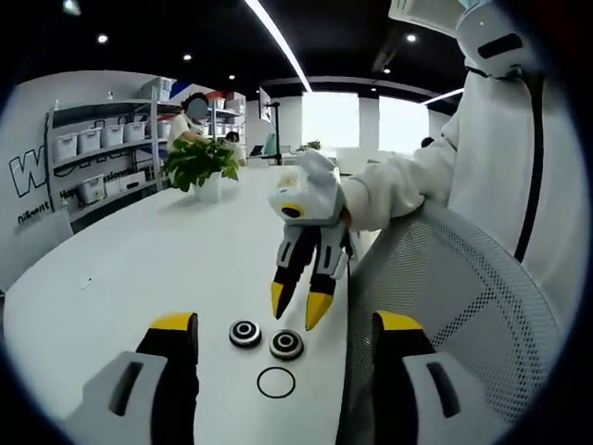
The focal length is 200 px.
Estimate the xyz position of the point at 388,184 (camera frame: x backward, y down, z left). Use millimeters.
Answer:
(-268, -62, -146)

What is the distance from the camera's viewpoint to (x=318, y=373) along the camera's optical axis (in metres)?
0.186

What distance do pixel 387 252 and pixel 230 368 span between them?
28.9 centimetres

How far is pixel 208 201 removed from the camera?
0.832 m

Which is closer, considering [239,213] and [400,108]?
[239,213]

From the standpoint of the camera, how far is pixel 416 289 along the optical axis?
0.201 metres

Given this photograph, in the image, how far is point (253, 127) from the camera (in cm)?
531.3

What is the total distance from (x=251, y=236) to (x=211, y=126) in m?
3.619

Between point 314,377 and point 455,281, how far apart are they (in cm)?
19.1

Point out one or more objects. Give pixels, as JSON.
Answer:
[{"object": "loose black rubber ring", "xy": [276, 383]}]

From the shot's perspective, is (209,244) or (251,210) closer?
(209,244)

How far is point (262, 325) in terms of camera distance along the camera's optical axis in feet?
0.843

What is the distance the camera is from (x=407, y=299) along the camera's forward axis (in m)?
0.208

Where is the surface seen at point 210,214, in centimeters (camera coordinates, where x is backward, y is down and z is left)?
(-67.7, -4.2, 29.9)

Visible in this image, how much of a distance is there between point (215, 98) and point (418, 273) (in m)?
4.157

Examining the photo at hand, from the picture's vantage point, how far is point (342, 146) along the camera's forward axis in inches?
202.49

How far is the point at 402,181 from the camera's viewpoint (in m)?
0.261

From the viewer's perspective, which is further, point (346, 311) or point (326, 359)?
point (346, 311)
